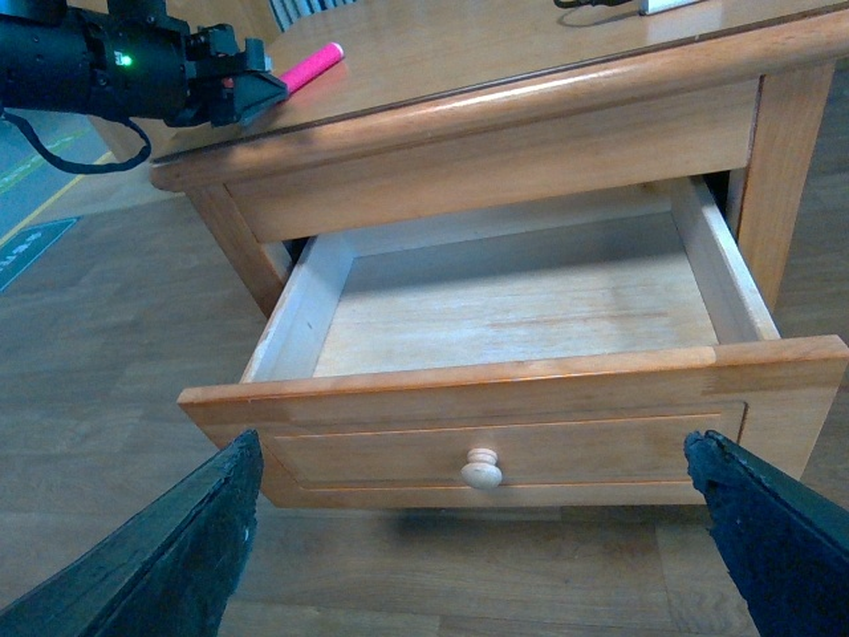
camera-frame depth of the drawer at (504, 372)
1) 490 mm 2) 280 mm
2) 280 mm
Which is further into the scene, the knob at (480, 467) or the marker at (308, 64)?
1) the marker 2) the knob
1) the marker
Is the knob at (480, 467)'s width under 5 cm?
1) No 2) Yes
2) Yes
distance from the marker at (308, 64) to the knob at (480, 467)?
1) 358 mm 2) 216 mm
1) 358 mm
